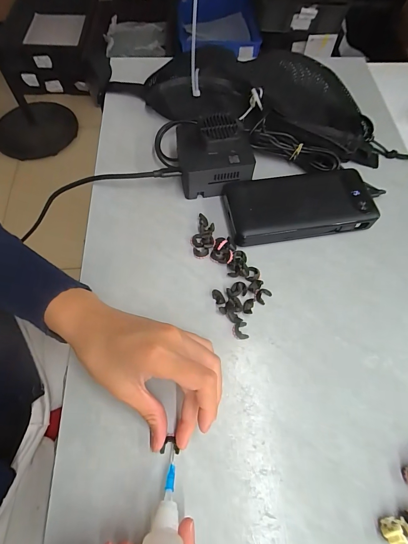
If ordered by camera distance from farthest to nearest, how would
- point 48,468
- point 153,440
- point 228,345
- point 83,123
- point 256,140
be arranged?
1. point 83,123
2. point 48,468
3. point 256,140
4. point 228,345
5. point 153,440

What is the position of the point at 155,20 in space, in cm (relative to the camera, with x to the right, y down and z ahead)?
(-27.0, -141.0, 169.0)

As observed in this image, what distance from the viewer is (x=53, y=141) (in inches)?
57.45

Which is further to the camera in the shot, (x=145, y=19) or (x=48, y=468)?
(x=145, y=19)

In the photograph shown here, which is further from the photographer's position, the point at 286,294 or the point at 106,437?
the point at 286,294

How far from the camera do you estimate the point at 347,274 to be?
0.310 m

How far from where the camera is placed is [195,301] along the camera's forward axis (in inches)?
11.65

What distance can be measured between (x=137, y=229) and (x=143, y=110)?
0.195 m

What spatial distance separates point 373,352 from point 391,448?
0.249 feet

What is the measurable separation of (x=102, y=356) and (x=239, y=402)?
0.121 metres

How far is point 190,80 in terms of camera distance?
363mm

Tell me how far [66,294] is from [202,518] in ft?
0.655

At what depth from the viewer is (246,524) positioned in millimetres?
220

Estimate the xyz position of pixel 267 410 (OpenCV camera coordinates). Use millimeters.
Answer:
(54, 117, 255)

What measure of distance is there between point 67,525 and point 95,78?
5.841 ft

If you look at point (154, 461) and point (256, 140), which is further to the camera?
point (256, 140)

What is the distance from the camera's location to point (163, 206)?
0.341m

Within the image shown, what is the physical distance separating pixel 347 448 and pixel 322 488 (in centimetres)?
3.6

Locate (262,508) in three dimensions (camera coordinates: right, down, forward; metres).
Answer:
(0.044, 0.177, 0.225)

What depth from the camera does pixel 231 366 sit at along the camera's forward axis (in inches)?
10.60

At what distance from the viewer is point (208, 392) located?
202mm

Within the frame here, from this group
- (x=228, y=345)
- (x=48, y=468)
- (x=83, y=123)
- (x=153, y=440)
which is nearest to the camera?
(x=153, y=440)

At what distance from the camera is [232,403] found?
10.13 inches
